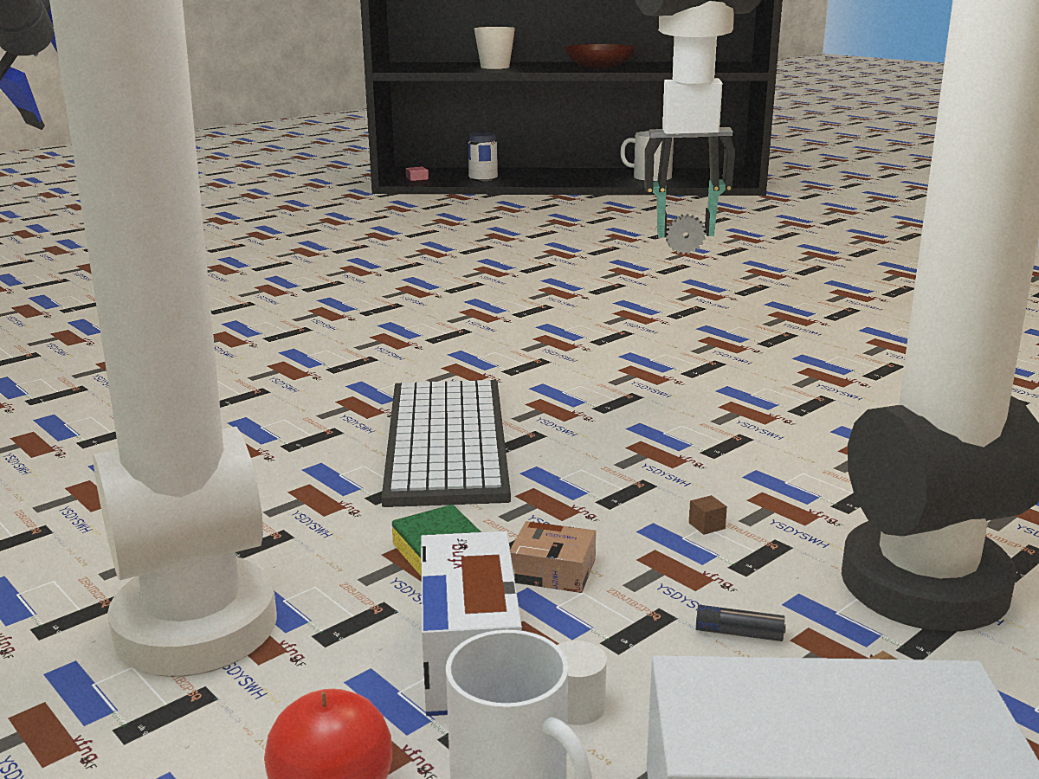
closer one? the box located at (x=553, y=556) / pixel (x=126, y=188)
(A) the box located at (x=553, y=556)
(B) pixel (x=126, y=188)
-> B
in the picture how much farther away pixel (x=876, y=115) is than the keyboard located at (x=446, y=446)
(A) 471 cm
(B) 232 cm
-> B
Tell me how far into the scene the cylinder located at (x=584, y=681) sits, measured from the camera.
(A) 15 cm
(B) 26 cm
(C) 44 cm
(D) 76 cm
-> D
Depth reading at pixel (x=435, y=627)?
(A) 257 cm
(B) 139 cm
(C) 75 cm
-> C
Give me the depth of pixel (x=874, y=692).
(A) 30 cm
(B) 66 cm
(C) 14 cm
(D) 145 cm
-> B
